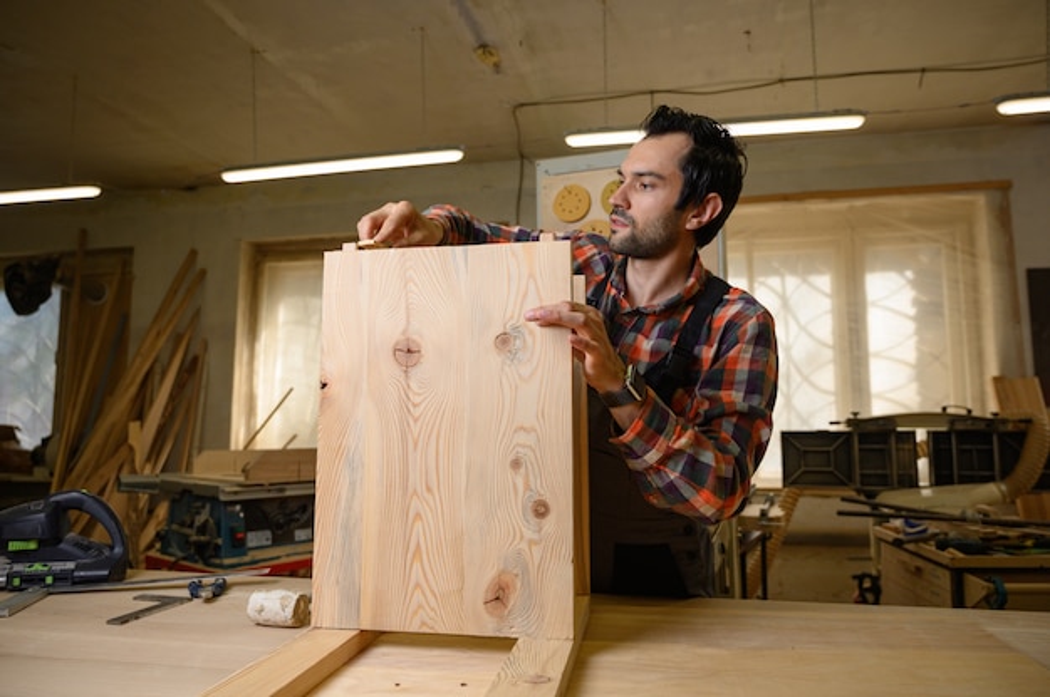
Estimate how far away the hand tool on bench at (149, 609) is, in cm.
128.6
